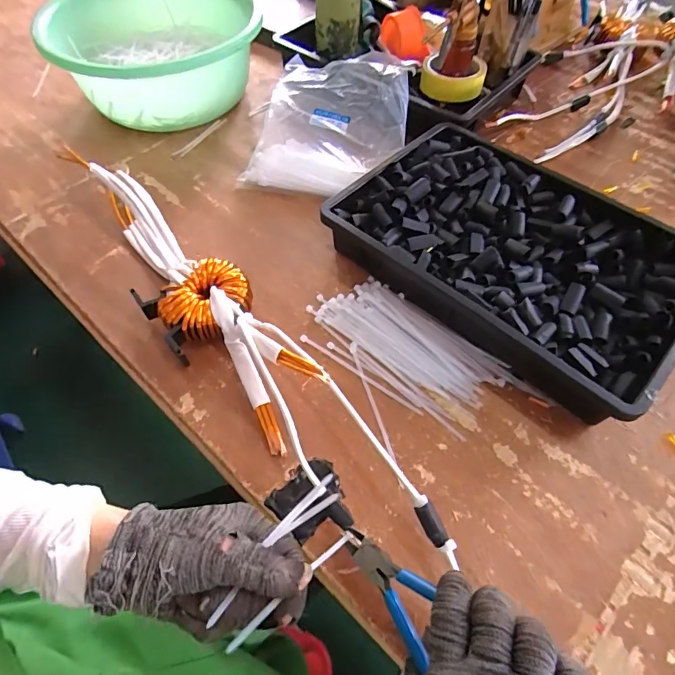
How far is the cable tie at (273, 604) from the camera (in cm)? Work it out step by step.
Edges: (225, 653), (349, 533)
Real size ≈ 11.4 cm
Apparent size = sqrt((349 - 225)^2 + (653 - 533)^2) = 173 px
Focal length ≈ 440 px
Depth = focal length * real size / apparent size = 440 * 11.4 / 173 = 29.0 cm
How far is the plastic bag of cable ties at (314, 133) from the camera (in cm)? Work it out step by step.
Edges: (238, 180), (409, 64)
Real size ≈ 29.1 cm
Apparent size = sqrt((409 - 238)^2 + (180 - 64)^2) = 207 px
Depth = focal length * real size / apparent size = 440 * 29.1 / 207 = 61.9 cm
